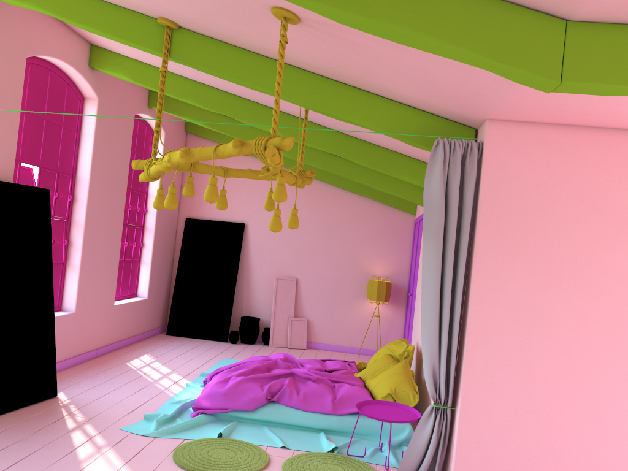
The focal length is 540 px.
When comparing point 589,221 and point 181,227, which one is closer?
point 589,221

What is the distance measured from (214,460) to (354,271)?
5.96 meters

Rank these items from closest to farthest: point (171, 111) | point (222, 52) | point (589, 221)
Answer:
point (589, 221) < point (222, 52) < point (171, 111)

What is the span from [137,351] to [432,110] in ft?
20.1

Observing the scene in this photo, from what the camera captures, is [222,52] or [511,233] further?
[222,52]

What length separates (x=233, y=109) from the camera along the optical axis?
6.61 meters

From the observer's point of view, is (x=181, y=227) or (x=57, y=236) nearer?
(x=57, y=236)

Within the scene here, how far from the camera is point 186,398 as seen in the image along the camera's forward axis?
621cm

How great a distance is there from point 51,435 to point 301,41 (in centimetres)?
391

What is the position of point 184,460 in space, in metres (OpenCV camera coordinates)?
(-1.06, 1.78, 4.43)

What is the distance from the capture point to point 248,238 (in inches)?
406

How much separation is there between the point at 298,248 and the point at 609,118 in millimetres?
6979

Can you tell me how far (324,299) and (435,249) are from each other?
615 cm

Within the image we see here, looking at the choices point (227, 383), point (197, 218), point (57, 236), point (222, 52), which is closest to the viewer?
point (222, 52)

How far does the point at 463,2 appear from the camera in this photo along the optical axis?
7.82 ft

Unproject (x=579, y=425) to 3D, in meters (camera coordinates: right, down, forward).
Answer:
(1.90, 1.32, 3.90)

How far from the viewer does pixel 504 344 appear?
3.96 metres

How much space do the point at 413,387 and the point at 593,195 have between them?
9.02 ft

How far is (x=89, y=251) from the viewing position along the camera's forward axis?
24.0 feet

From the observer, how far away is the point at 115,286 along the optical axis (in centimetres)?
816

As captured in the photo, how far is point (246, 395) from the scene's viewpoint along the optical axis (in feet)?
18.4

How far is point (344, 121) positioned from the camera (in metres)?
4.56

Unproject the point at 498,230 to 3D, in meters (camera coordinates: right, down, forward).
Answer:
(1.36, -0.08, 3.99)
